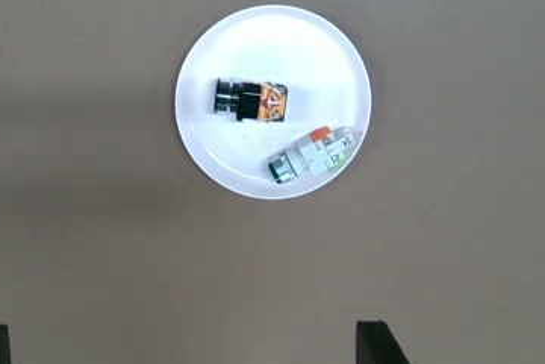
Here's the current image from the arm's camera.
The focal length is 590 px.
gripper to the plate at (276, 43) move?? left right up down fwd back
Measure in mm. Roughly is fine.
right: 66 mm, up: 87 mm and forward: 404 mm
